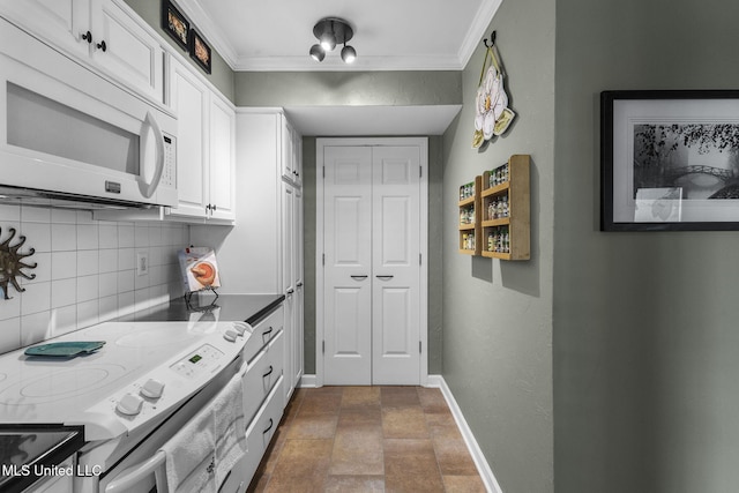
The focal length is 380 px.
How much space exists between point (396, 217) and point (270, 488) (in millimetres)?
2194

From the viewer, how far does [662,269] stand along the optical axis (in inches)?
51.9

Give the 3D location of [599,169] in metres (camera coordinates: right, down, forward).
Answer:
(0.79, -0.27, 1.31)

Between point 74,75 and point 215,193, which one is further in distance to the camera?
point 215,193

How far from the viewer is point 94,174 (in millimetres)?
1181

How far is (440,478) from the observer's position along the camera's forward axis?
2.12m

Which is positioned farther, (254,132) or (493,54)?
(254,132)

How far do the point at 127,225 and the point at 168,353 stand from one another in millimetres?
990

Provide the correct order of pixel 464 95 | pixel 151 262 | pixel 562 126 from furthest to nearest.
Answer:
pixel 464 95
pixel 151 262
pixel 562 126

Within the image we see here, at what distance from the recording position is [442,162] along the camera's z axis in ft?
11.1

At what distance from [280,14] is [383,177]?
1552 millimetres

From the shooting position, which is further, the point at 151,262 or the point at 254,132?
the point at 254,132

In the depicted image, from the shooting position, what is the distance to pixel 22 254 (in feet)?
4.57

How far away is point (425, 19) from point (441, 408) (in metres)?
2.69

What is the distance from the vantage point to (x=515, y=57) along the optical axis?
1.66 metres

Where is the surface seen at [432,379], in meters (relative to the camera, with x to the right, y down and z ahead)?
(0.56, 1.18, 3.42)

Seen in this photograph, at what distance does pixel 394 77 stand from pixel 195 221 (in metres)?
1.63

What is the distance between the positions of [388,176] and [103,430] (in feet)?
9.31

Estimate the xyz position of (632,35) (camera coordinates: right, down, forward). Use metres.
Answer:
(0.90, -0.73, 1.32)

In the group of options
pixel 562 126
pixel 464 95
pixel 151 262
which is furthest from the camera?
pixel 464 95

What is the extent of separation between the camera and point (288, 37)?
94.0 inches

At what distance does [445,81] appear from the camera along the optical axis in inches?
105

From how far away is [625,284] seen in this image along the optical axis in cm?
132
